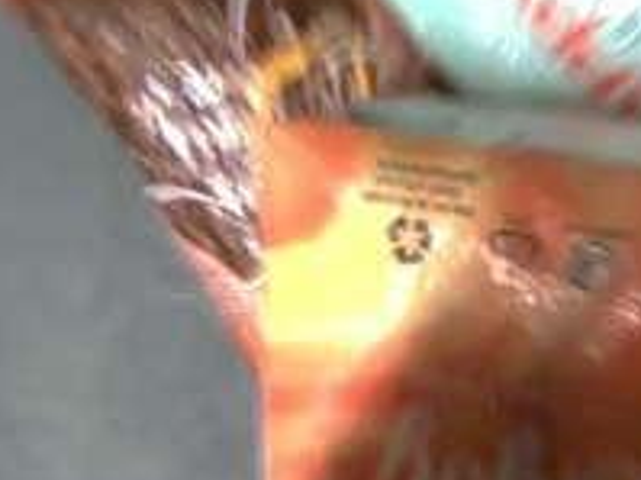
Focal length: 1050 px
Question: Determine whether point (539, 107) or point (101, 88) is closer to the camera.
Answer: Point (539, 107), by the look of it.

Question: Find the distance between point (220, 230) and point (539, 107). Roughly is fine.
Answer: Somewhere around 2 in.

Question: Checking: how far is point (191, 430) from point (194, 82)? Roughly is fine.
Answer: They're about 2 in apart.

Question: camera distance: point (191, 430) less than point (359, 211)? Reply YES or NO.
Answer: NO

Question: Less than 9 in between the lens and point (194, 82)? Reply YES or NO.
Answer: YES

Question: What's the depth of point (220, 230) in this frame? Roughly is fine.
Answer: 5 in or so.

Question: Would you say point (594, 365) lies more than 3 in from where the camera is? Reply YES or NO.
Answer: YES

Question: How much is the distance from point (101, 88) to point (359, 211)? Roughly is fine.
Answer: That's roughly 2 in.

